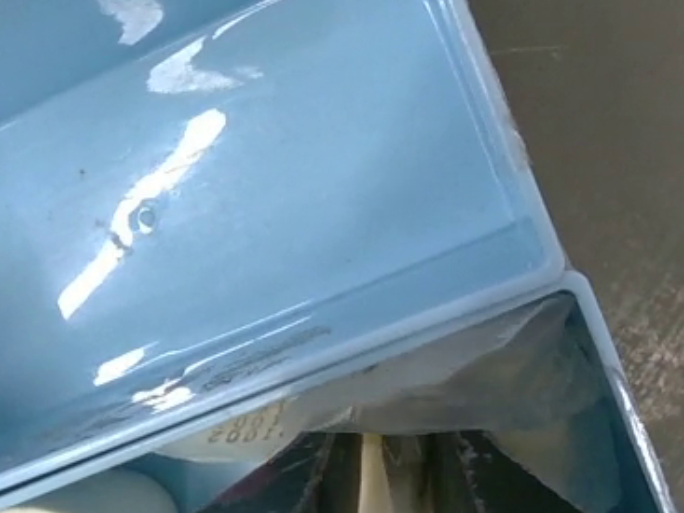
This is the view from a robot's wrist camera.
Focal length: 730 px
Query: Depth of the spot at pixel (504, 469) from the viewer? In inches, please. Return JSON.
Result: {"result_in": 3.8}
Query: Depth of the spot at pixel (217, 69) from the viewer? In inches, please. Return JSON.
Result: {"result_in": 6.7}
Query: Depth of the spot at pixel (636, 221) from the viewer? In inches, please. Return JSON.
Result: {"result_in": 6.3}
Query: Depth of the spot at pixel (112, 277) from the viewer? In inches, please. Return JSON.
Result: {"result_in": 7.2}
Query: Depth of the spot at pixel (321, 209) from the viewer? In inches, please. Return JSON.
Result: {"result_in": 6.8}
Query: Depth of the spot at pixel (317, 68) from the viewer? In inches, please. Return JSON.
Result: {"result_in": 6.5}
